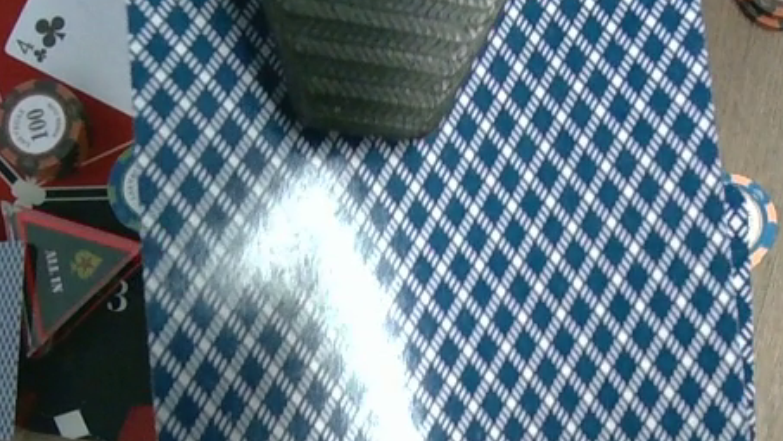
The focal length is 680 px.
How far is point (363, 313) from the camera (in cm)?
6.9
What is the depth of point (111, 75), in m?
0.30
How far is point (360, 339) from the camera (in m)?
0.07
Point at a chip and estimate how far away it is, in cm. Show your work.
Pixel: (38, 118)
Endpoints: (7, 94), (78, 165)
Size in pixels = sqrt((78 - 7)**2 + (165 - 94)**2) = 100 px
True size ~ 4.2 cm
Distance = focal length * true size / size in pixels = 680 * 4.2 / 100 = 28.6 cm
